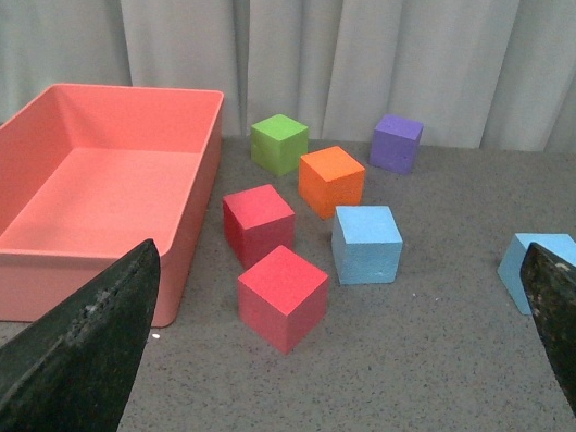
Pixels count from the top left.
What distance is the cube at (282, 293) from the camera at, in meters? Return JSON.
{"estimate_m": 0.375}
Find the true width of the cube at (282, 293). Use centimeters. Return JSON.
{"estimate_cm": 8.2}
